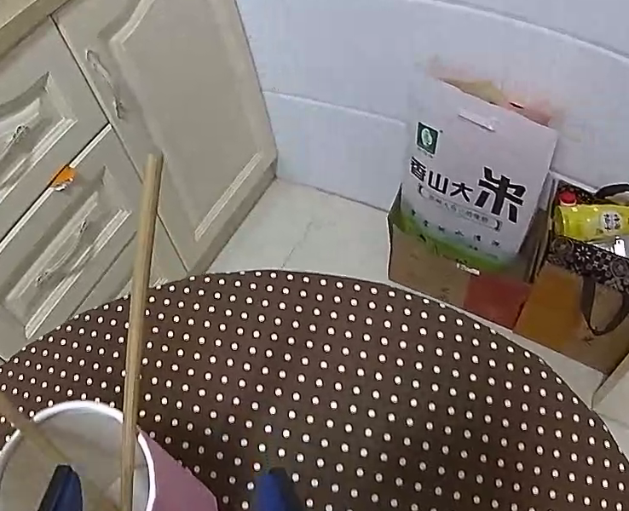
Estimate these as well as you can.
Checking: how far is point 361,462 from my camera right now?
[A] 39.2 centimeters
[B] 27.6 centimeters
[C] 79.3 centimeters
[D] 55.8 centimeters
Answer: [B]
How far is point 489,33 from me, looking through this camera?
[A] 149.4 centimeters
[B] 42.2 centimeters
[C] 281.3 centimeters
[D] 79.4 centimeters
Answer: [D]
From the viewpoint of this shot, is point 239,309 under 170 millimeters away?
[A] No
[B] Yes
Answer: [A]
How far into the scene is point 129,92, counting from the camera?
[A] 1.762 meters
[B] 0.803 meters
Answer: [B]
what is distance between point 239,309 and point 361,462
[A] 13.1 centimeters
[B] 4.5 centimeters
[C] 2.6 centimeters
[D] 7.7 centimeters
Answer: [A]
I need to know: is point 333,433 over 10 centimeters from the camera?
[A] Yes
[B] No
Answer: [A]
